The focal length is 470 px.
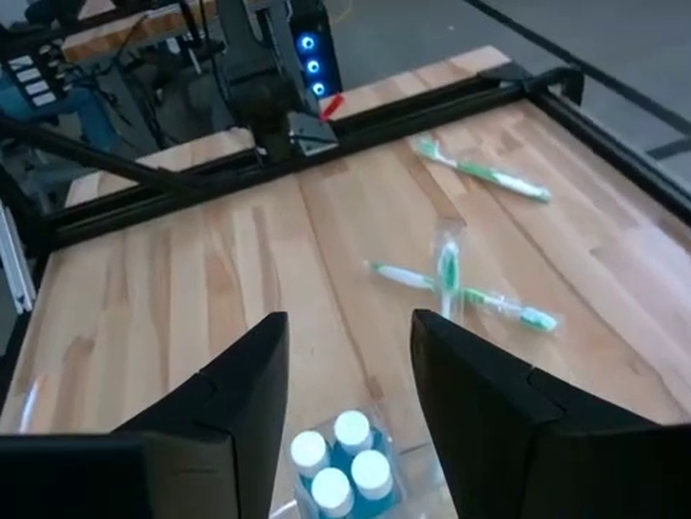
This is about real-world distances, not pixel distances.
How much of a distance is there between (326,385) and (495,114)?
0.458 m

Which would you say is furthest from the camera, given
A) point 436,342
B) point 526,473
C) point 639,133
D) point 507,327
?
point 639,133

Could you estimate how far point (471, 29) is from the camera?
278.7 cm

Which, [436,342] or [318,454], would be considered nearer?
[436,342]

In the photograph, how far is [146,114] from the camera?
5.261 ft

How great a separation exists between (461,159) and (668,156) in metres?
1.562

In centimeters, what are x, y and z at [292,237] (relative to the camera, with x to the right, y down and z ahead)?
(-6.5, -2.8, 57.2)

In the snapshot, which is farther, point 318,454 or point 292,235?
point 292,235

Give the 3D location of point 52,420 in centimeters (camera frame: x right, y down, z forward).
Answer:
(-29.3, 16.0, 44.7)

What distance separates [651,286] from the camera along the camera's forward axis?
1.431 ft

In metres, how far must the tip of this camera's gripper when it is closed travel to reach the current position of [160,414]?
0.057

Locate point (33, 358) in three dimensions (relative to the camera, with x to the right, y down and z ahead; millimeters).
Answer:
(-356, 113, 509)

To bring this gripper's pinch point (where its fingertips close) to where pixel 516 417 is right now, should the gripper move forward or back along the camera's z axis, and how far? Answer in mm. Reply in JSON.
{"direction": "back", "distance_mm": 45}

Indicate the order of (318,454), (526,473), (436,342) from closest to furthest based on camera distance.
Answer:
(526,473) < (436,342) < (318,454)

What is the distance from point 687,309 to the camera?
41.4 cm

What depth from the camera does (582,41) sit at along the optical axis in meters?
2.453

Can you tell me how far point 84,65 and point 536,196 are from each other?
1490 mm

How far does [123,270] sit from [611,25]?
284.0 cm

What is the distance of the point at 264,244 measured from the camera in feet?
1.872

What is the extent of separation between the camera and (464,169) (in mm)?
593

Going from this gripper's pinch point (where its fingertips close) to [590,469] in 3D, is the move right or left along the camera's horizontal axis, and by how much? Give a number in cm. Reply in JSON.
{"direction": "right", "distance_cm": 2.3}

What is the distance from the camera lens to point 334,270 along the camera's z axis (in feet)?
1.707

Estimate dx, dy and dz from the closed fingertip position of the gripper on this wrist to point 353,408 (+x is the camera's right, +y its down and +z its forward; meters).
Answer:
(0.003, 0.110, 0.295)

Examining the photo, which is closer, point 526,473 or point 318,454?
point 526,473

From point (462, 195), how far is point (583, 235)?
0.138m

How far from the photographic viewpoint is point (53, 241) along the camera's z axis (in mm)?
638
